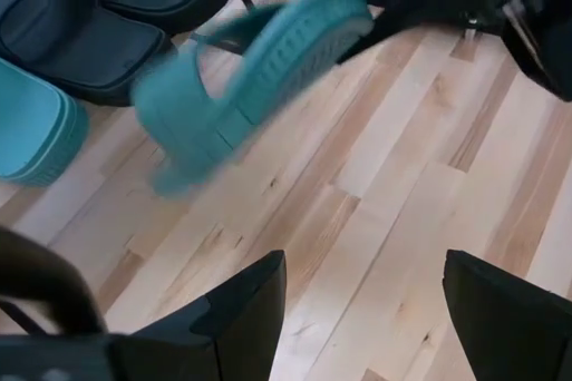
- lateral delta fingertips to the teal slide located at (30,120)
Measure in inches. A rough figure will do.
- 9 in left
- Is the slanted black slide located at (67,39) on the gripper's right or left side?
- left
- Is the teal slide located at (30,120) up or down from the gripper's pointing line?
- up
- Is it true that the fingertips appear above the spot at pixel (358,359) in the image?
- yes
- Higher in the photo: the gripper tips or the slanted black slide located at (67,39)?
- the slanted black slide located at (67,39)
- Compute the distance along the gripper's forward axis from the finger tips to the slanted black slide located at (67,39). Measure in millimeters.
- 253 mm
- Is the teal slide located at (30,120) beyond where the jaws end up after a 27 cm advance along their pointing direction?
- no
